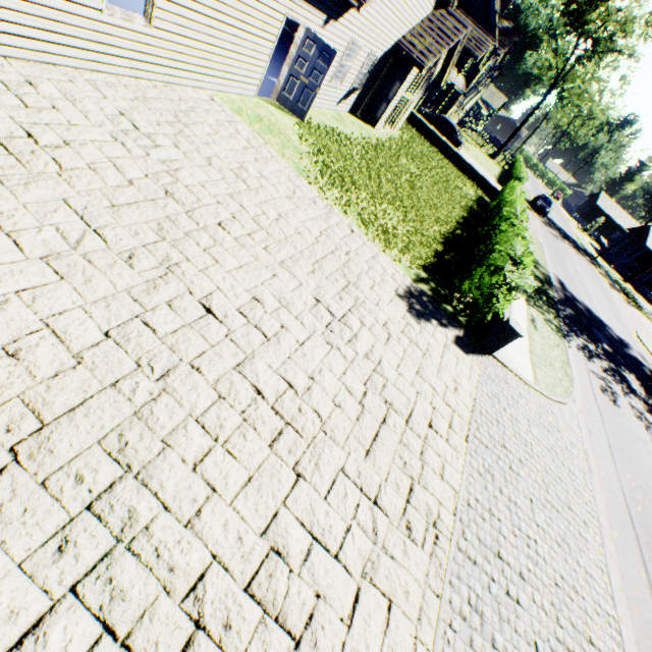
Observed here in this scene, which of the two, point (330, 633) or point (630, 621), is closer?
point (330, 633)

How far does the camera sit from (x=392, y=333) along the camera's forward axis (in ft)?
21.5

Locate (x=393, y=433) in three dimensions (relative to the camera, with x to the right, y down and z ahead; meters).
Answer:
(1.03, 1.63, 4.96)

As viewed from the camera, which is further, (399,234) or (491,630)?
(399,234)

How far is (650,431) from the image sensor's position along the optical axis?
38.6 ft

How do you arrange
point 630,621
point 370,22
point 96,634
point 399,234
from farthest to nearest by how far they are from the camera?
1. point 370,22
2. point 399,234
3. point 630,621
4. point 96,634

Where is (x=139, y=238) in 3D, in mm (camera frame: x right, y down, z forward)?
(-2607, -1215, 4547)

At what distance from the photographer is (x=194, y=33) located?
727cm

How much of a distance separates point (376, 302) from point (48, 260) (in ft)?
17.5

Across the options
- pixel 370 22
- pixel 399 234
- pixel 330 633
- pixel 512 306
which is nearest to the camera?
pixel 330 633

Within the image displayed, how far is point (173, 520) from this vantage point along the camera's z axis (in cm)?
291

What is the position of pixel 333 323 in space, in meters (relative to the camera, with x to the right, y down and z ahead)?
(0.13, -0.04, 5.75)

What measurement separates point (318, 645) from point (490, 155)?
5577cm

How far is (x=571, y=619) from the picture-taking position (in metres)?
4.55

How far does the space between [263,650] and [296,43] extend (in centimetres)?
1354

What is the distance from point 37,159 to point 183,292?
8.81ft

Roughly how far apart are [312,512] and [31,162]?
225 inches

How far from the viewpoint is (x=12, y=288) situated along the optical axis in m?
3.31

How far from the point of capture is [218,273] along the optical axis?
4969 millimetres

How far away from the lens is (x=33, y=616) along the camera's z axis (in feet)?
7.20

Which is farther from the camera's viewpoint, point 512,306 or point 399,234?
point 399,234

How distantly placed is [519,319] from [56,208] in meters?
12.2

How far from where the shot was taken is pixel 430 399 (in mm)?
5938
